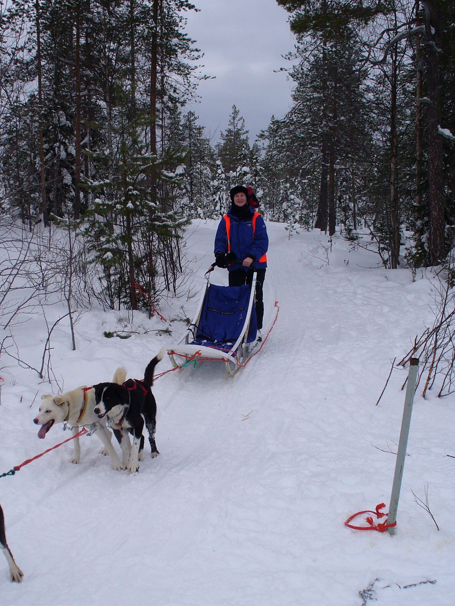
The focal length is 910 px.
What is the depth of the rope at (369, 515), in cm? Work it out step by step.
Edges: (344, 523), (385, 506)
Actual span: about 23.7 cm
Apparent span = sqrt((385 - 344)^2 + (523 - 506)^2) = 44 px
Depth = focal length * actual span / apparent span = 910 * 23.7 / 44 = 490.2 cm
